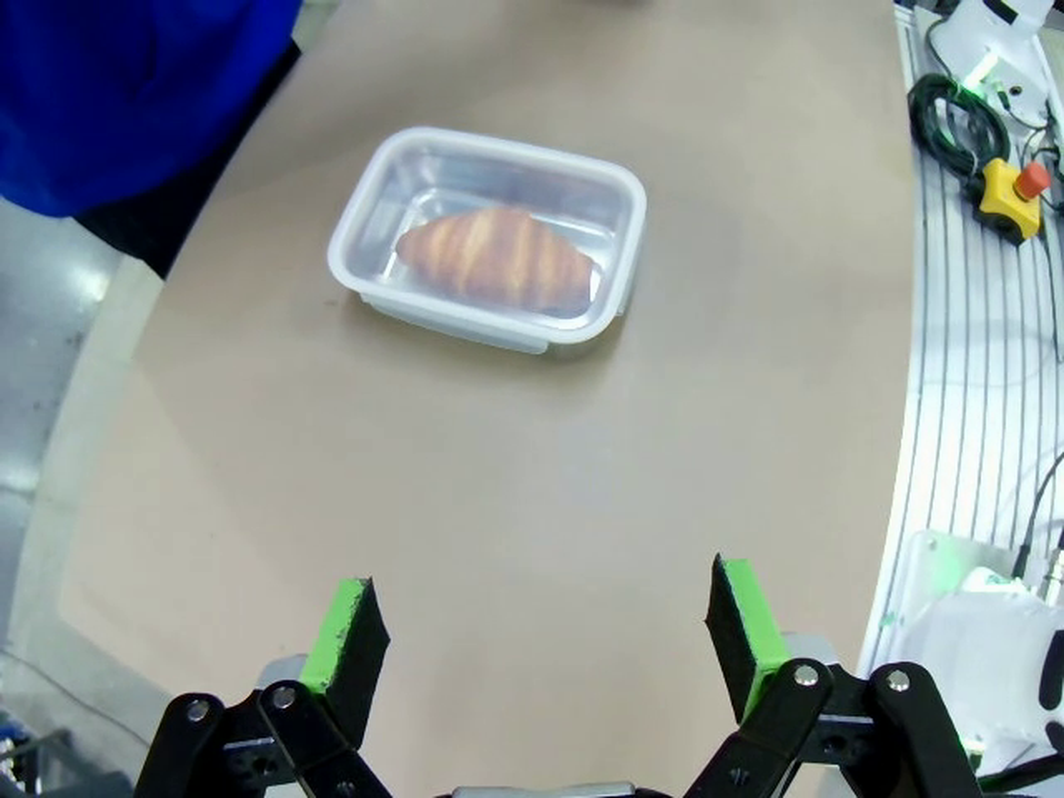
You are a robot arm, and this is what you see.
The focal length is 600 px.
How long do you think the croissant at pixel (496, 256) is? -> About 13.8 centimetres.
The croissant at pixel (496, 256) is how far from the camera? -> About 39.1 centimetres.
